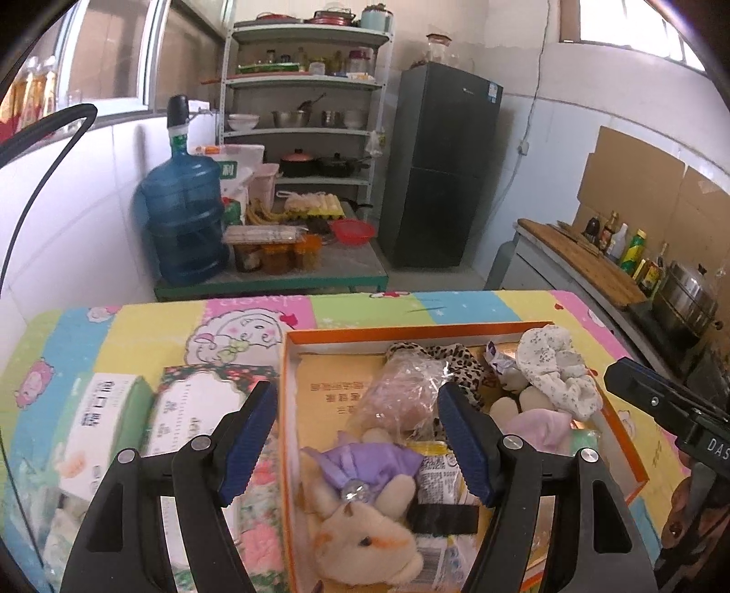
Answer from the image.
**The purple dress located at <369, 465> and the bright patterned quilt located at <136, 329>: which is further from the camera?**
The bright patterned quilt

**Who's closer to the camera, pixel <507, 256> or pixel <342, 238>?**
Pixel <342, 238>

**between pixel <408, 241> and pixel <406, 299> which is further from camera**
Pixel <408, 241>

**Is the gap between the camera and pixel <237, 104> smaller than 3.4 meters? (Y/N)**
Y

